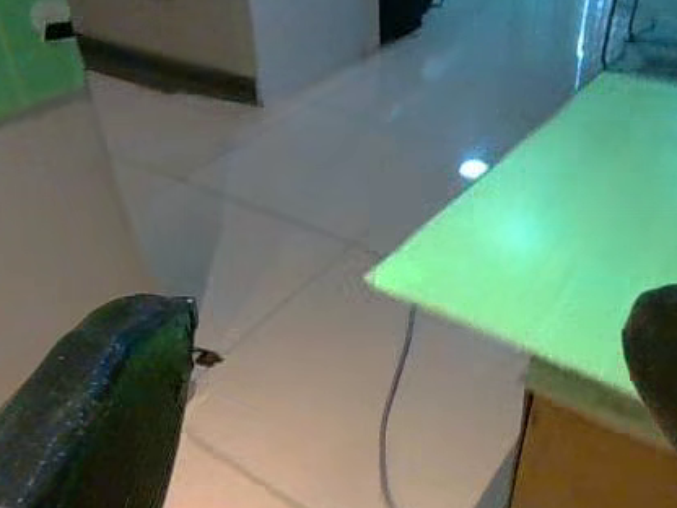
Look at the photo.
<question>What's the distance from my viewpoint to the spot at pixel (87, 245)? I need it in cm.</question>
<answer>87.2 centimeters</answer>
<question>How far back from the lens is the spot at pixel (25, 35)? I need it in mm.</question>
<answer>703 millimeters</answer>
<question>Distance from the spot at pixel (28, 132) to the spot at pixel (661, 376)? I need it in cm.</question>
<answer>77.9 centimeters</answer>
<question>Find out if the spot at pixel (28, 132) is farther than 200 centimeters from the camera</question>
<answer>No</answer>
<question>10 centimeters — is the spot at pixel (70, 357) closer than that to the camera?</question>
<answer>Yes</answer>
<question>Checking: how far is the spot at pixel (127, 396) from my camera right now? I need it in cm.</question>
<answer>7.5 centimeters</answer>
